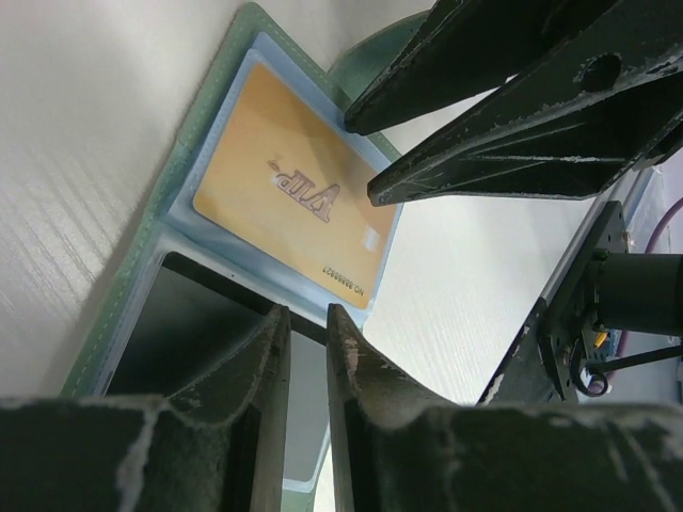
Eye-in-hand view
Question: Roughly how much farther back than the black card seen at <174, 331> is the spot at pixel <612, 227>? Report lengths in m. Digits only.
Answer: 0.296

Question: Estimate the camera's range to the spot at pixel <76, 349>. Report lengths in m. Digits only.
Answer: 0.116

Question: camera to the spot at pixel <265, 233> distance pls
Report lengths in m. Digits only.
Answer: 0.149

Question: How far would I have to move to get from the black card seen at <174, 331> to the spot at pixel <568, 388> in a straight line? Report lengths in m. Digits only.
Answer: 0.323

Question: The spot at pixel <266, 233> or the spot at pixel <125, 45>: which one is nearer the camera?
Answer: spot at pixel <125, 45>

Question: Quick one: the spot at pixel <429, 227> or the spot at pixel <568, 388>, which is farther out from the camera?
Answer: spot at pixel <568, 388>

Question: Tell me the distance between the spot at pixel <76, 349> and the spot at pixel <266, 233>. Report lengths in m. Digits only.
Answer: 0.065

